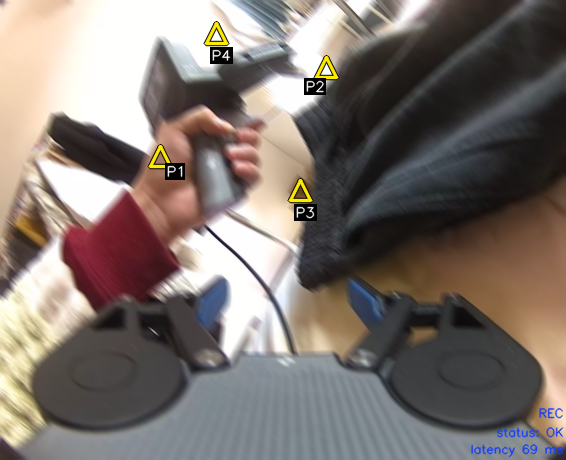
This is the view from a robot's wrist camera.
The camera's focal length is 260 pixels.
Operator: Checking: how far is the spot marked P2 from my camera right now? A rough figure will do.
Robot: The spot marked P2 sits about 114 centimetres away.
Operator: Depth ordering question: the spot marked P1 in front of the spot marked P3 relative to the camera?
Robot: yes
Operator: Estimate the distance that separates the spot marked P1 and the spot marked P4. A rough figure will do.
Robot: Around 154 centimetres.
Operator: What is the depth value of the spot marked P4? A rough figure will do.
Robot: 127 centimetres.
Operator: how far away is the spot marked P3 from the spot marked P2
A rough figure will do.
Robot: Around 73 centimetres.
